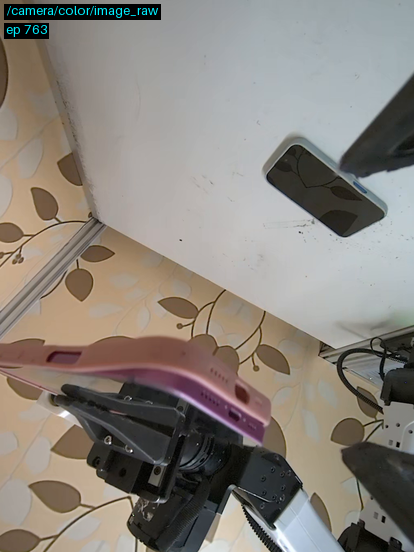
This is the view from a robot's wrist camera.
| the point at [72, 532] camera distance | 51cm. |
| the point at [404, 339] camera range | 53cm. |
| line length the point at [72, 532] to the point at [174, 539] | 47cm. |
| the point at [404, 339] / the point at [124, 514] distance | 67cm. |
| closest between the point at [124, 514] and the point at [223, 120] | The point at [223, 120]. |
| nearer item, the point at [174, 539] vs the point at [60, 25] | The point at [174, 539]. |
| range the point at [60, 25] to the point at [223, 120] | 23cm. |
